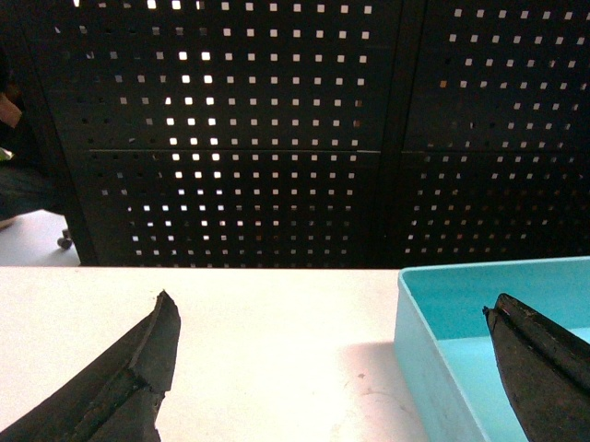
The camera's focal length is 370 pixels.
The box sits 0.187 m from the gripper's fingertips.
